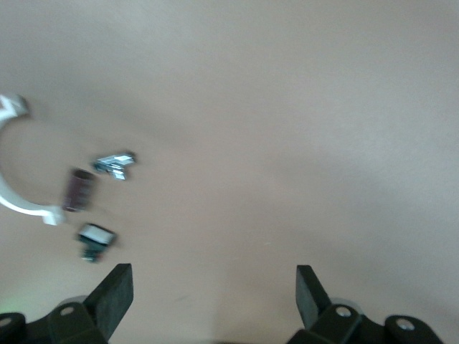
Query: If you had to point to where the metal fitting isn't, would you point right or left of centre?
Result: right
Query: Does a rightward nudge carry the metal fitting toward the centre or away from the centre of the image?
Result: toward the centre
